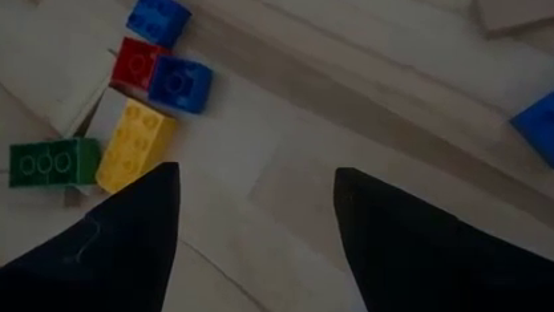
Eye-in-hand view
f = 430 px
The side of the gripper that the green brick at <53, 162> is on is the left.
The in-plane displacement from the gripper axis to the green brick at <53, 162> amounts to 13 centimetres left and 8 centimetres down.
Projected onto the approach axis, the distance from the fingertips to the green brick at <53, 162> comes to 17 centimetres.
